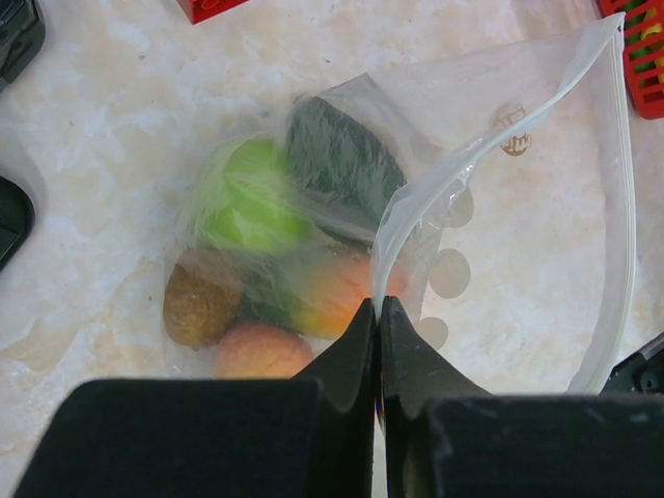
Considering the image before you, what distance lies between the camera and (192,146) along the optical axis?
0.328 meters

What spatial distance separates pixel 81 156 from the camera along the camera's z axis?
311 millimetres

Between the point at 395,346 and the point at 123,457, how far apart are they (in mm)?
74

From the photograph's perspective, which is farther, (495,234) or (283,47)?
(495,234)

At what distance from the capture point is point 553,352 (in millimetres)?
401

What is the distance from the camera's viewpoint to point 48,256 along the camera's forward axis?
1.005ft

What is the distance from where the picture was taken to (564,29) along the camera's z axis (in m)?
0.407

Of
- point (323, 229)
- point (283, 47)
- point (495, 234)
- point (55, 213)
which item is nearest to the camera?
point (323, 229)

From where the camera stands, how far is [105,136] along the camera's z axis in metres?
0.315

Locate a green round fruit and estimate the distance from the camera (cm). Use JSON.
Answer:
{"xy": [247, 198], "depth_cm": 25.6}

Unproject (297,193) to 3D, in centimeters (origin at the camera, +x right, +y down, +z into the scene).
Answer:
(-1.9, -3.2, 26.0)

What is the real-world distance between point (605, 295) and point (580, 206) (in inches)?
3.55

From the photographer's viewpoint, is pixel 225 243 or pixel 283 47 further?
pixel 283 47

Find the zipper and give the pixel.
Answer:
(629, 208)

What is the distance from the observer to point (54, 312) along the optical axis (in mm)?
307

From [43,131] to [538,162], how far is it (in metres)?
0.387

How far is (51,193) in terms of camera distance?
1.008ft

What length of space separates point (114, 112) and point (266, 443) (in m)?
0.334

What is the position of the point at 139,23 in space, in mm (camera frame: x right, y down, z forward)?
(-130, -154, 321)
